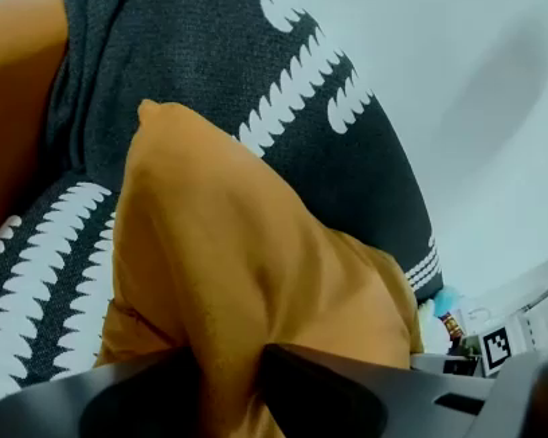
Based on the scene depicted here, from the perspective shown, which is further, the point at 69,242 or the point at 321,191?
the point at 321,191

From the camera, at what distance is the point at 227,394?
72 millimetres

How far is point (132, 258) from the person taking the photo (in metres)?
0.085

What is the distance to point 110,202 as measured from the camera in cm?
18.6

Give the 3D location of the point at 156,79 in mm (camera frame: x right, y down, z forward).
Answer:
(-101, -135, 153)

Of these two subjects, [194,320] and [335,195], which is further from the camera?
[335,195]

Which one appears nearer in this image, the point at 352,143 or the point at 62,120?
the point at 62,120

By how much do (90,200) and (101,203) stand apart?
0.042 feet

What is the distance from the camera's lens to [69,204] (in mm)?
147

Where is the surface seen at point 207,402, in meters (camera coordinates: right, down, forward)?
(-0.027, 0.086, 0.068)

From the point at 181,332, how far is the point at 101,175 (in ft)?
0.692

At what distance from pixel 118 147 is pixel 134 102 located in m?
0.050

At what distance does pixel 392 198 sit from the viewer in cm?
34.4

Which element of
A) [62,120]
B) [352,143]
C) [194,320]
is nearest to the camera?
[194,320]

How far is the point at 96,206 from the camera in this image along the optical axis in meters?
0.169

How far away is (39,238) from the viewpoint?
0.353 feet

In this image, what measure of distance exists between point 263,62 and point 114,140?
0.554 ft

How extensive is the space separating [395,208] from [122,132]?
1.386ft

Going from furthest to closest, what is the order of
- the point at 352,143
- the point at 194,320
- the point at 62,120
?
the point at 352,143, the point at 62,120, the point at 194,320

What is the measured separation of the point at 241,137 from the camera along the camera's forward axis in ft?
0.689

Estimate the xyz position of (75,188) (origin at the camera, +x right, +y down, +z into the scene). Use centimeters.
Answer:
(-21.7, -4.3, 16.2)

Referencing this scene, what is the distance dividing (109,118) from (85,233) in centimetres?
11.8

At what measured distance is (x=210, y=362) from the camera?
0.242 feet
